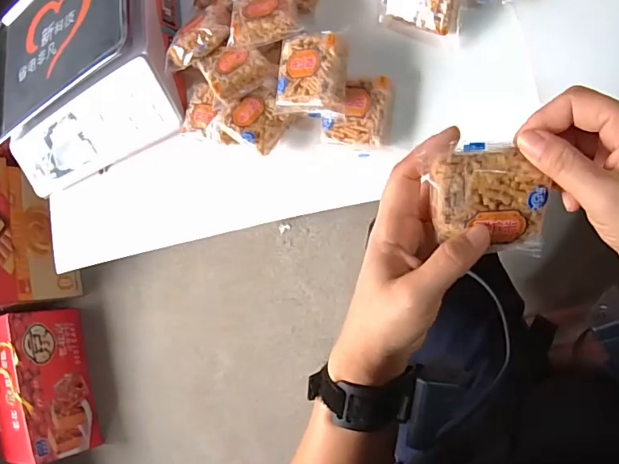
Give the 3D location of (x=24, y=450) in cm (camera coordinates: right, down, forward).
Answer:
(-81.1, 59.5, 112.8)

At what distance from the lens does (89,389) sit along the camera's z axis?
4.404 feet

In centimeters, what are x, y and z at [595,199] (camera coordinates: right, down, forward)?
(14.3, -2.0, 21.9)

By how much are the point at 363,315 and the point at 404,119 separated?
250mm

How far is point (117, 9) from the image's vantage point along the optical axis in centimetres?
54.0

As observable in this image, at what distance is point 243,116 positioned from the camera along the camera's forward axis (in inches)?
20.18

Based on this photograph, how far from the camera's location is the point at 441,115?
0.466 m

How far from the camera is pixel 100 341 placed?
1341 millimetres

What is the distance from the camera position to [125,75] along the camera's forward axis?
561mm

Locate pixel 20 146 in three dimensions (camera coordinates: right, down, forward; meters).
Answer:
(-0.459, -0.149, 0.690)

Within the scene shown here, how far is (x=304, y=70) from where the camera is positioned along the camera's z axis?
0.460m

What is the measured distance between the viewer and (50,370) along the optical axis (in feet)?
4.007

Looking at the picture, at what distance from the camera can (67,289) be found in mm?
1348

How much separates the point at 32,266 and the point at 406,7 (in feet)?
3.965
